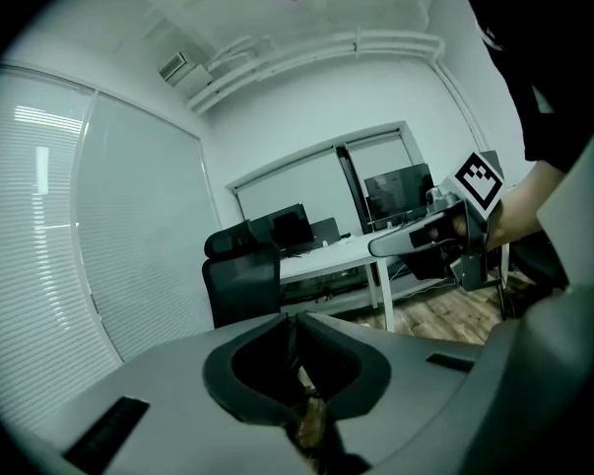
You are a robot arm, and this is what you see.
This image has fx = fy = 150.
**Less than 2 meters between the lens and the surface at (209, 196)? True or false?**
true

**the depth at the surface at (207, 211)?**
1.39 meters

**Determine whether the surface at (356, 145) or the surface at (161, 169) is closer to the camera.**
the surface at (161, 169)

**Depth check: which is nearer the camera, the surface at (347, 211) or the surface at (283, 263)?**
the surface at (283, 263)

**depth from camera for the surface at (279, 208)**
1.84 meters

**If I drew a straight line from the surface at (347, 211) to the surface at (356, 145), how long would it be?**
0.85 meters

